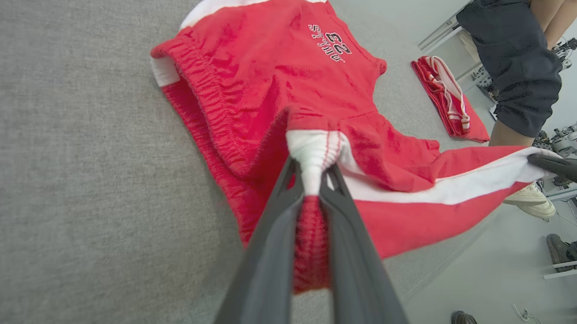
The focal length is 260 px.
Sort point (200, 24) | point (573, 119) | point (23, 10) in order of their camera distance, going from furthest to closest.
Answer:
point (573, 119) > point (200, 24) > point (23, 10)

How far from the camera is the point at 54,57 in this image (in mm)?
136

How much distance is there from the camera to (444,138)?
40.0cm

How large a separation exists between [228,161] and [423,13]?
114.9 cm

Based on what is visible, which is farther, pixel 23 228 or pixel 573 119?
pixel 573 119

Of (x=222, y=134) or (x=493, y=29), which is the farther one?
(x=493, y=29)

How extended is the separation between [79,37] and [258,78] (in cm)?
11.4

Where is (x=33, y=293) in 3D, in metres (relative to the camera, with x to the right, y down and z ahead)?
(-0.103, 0.054, 0.105)

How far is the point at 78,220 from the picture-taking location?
0.394 ft

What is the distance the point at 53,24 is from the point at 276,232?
0.18 meters

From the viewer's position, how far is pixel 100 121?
0.14 meters

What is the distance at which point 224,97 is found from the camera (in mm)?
174

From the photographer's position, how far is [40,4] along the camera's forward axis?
0.14 metres

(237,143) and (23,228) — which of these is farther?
(237,143)

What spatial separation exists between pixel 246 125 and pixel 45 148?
0.345ft

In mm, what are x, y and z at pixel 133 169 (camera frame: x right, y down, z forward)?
(-82, 4, 139)

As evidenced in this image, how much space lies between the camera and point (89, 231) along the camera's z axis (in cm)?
12.1

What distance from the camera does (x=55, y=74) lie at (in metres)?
0.13

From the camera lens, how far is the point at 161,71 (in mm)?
162

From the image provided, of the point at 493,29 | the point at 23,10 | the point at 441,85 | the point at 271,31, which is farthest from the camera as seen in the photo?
the point at 493,29

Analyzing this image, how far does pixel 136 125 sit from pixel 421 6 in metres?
1.14

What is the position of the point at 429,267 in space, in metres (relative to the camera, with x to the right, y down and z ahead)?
(0.149, 0.112, 0.268)

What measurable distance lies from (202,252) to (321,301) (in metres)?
0.09
